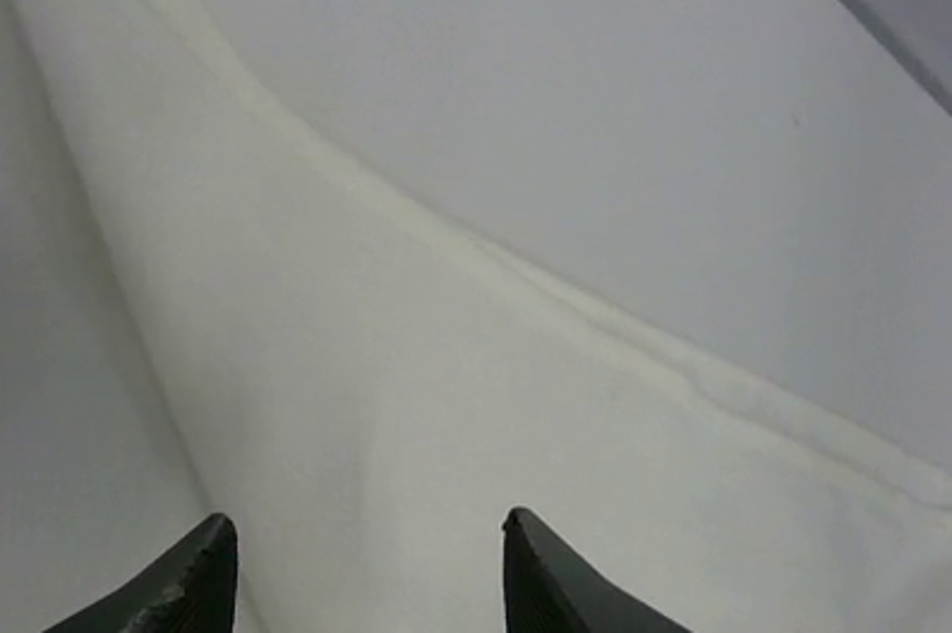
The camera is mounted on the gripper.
The approach-axis offset between the TCP and the white napkin seen at (382, 382) is 0.07 metres.
